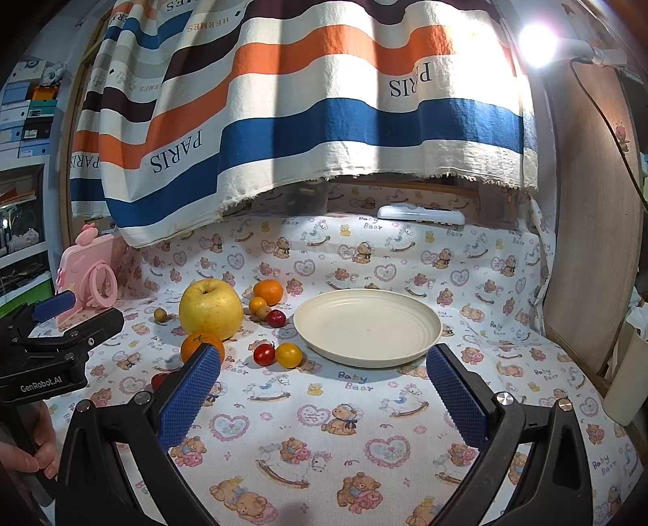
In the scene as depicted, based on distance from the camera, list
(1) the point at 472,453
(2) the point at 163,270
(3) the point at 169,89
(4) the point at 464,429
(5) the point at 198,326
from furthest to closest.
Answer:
(2) the point at 163,270 → (3) the point at 169,89 → (5) the point at 198,326 → (1) the point at 472,453 → (4) the point at 464,429

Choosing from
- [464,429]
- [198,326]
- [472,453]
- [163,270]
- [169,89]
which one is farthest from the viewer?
[163,270]

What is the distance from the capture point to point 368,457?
0.149 m

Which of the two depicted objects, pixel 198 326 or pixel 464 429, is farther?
pixel 198 326

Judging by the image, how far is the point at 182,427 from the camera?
6.3 centimetres

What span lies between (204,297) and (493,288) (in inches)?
17.53

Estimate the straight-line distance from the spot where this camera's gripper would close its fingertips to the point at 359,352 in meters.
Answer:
0.166

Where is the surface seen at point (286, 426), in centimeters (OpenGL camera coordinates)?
(-3.2, -12.9, -18.0)

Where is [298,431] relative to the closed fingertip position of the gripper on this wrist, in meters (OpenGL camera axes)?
(-0.022, -0.095, -0.046)

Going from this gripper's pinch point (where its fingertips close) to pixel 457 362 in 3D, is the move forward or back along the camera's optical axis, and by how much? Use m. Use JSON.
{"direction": "back", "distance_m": 0.047}

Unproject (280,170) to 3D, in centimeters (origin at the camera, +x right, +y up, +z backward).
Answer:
(-6.6, 15.3, -34.6)

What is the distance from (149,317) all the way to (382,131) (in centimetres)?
50.4

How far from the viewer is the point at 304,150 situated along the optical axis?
0.335 meters

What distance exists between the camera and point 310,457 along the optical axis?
150mm

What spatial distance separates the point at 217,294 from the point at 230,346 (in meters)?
0.070

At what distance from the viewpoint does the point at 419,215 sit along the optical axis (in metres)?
0.354

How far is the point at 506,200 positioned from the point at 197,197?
0.523m

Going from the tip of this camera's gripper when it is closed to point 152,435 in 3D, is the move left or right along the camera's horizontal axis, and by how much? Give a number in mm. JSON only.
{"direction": "left", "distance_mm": 48}

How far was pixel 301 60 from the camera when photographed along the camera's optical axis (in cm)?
27.5

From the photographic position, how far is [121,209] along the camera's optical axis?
1.207ft

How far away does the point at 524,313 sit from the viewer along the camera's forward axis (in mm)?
361

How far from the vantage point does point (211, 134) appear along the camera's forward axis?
339 millimetres

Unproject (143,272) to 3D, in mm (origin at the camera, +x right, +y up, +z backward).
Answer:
(-419, 0, -467)

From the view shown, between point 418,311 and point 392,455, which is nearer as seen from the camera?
point 392,455

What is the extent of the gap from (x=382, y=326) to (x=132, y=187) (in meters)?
0.539

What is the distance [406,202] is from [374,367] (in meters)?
0.349

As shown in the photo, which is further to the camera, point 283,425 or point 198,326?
point 198,326
